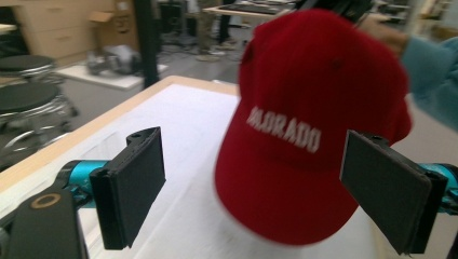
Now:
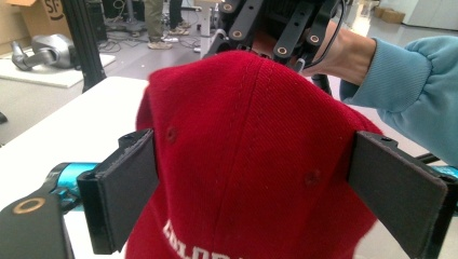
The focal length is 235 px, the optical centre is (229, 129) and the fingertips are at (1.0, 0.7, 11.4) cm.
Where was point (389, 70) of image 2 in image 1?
[418, 59]
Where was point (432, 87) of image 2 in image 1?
[455, 74]
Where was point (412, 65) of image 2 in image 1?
[437, 56]
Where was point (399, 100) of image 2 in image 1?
[427, 85]
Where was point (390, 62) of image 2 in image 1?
[419, 53]
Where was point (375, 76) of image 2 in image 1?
[406, 62]
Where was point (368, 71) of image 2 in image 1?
[400, 58]
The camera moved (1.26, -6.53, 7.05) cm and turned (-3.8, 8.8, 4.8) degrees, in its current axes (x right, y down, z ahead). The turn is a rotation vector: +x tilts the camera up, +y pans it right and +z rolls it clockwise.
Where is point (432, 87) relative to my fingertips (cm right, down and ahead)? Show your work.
In image 1: (455, 74)
Lens distortion: small
With the camera's turn undone = (455, 74) rotated by (3.8, -8.8, -4.8) degrees = (392, 49)
Parallax in x = 392 − 432 = -40 px
Pixels from centre = 392 − 229 = 163 px
Depth = (focal length × move right − pixels from centre × move ahead) ÷ parallax = (235 × 1.26 − 163 × 7.05) ÷ (-40) = (296.1 − 1149.15) ÷ (-40) = -853.05 ÷ (-40) = 21.3 cm
Right of the camera ≈ 18.6 cm
Down from the camera ≈ -3.8 cm
From the fingertips = (right, down, depth) − fingertips = (18.6, -3.8, 21.3) − (1.0, 0.7, 11.4) = (17.6, -4.5, 9.9) cm
Would the fingertips close on that exact spot? no
